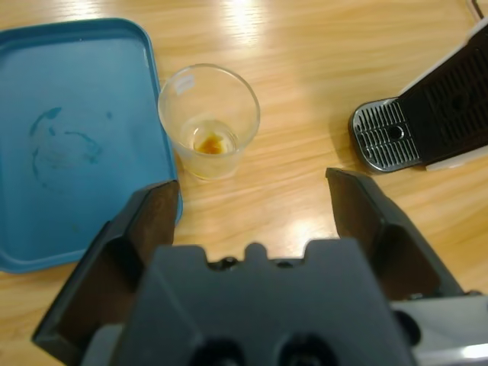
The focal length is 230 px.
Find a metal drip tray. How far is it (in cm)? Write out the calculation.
Location: (385, 135)
Opposite edges: (371, 102), (394, 170)
Size in pixels = sqrt((394 - 371)**2 + (170 - 102)**2) = 72 px
Actual size ~ 8.2 cm
Depth = focal length * actual size / size in pixels = 230 * 8.2 / 72 = 26.2 cm
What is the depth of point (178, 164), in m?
0.235
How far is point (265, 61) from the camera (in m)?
0.275
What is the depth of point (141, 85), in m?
0.242
